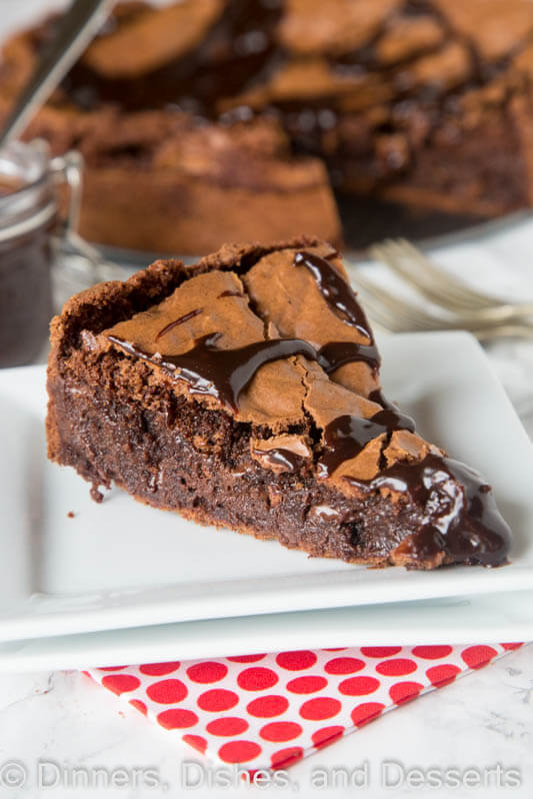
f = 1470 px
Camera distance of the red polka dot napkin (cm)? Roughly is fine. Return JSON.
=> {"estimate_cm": 36}
